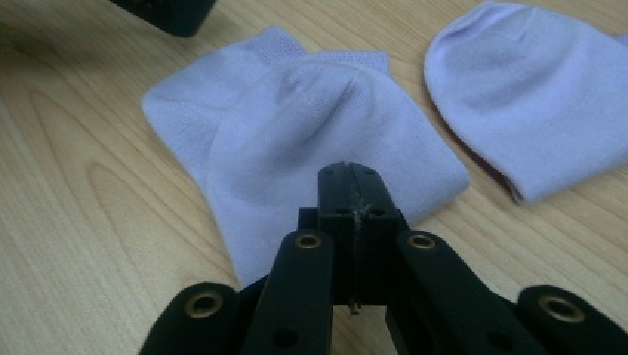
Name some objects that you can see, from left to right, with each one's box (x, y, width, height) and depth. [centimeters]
- light purple sock: [144, 44, 324, 241]; 11.7 cm
- light purple sock: [425, 1, 203, 202]; 12.8 cm

